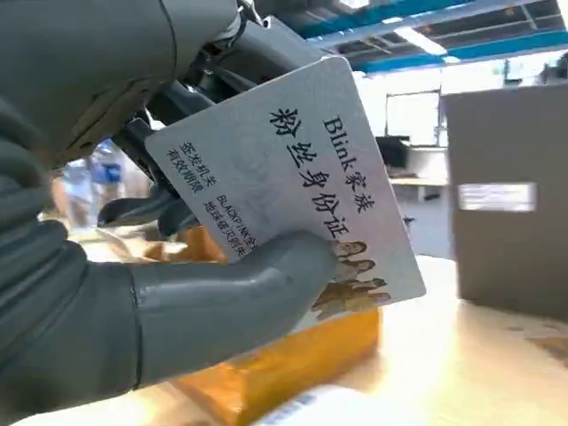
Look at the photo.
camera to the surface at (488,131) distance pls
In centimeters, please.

roughly 34.9 cm

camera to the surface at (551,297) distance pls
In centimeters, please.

roughly 37.2 cm

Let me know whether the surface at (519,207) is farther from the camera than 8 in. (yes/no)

yes

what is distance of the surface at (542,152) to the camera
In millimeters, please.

roughly 328 mm

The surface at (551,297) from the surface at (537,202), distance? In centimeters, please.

roughly 10.7 cm

